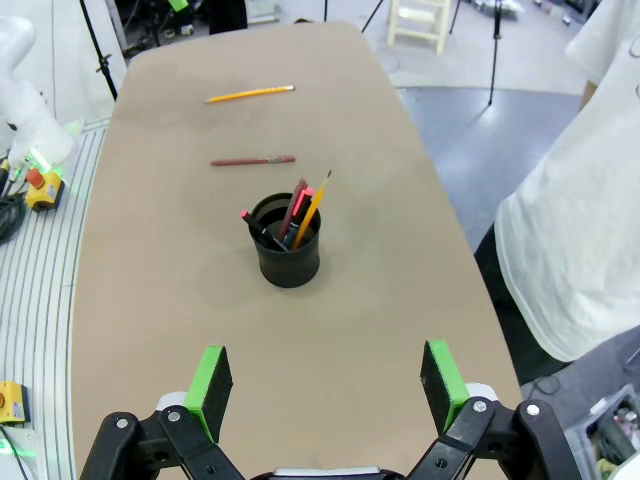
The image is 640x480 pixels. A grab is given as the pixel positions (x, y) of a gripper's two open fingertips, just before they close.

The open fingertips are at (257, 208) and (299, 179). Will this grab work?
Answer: No

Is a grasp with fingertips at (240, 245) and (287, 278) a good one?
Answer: No

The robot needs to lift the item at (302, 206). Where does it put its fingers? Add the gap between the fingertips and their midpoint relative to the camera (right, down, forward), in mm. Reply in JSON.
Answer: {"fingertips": [[284, 185], [332, 214]], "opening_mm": 73, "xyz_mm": [-15, -61, 431]}

